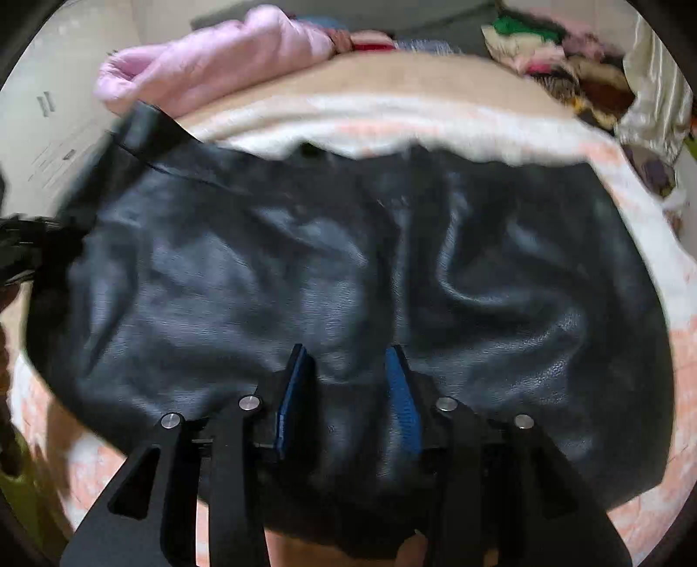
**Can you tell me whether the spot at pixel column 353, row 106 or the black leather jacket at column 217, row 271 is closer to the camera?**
the black leather jacket at column 217, row 271

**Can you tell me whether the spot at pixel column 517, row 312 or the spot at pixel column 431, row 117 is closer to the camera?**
the spot at pixel column 517, row 312

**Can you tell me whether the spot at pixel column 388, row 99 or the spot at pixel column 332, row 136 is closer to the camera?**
the spot at pixel column 332, row 136

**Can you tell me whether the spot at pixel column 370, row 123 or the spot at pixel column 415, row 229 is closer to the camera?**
the spot at pixel column 415, row 229

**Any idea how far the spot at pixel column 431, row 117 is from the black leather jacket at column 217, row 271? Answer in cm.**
35.1 cm

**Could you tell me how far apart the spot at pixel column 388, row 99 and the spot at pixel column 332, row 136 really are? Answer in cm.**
15.7 cm

